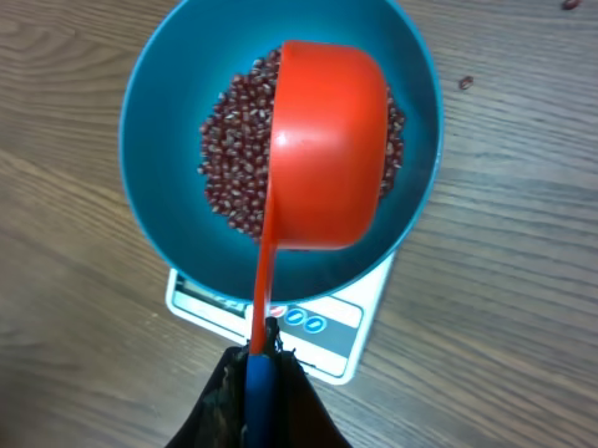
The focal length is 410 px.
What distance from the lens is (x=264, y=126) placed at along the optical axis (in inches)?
9.72

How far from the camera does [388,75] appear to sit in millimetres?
224

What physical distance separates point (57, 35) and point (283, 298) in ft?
1.110

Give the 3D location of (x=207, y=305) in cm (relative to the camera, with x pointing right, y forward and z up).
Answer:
(-6.9, 30.2, -6.2)

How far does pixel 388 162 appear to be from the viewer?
0.757 feet

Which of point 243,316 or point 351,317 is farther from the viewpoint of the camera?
point 243,316

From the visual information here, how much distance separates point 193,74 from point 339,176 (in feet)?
0.583

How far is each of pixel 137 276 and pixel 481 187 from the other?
27.3 cm

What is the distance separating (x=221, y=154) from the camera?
25.9 centimetres

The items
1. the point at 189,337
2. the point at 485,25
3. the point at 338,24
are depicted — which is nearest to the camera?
the point at 338,24

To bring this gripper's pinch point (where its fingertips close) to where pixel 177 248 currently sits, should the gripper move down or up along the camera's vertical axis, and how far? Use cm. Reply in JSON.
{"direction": "up", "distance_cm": 2.1}

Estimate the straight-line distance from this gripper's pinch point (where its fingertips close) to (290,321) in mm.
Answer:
192

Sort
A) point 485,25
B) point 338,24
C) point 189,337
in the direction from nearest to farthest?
1. point 338,24
2. point 485,25
3. point 189,337

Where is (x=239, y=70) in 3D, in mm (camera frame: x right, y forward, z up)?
(-38, 255, 98)

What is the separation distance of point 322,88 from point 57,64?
14.18 inches

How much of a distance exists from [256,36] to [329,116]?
16.7 centimetres

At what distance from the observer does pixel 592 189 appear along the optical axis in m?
0.250

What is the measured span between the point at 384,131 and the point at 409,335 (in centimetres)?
20.6

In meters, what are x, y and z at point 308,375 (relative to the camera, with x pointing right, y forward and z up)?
(0.006, 0.302, -0.113)

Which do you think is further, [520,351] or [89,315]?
[89,315]

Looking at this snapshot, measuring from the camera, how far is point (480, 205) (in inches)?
10.48

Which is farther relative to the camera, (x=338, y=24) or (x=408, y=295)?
(x=408, y=295)

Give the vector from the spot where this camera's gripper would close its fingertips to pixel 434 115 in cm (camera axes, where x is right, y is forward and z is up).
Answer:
(6.5, 8.4, 8.2)

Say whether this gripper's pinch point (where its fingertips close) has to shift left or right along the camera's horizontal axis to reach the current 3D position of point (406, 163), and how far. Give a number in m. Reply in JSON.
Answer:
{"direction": "right", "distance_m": 0.065}

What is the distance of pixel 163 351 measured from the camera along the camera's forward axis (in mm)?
333

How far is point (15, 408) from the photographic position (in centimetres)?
38.2

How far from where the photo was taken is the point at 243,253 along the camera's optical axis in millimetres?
251
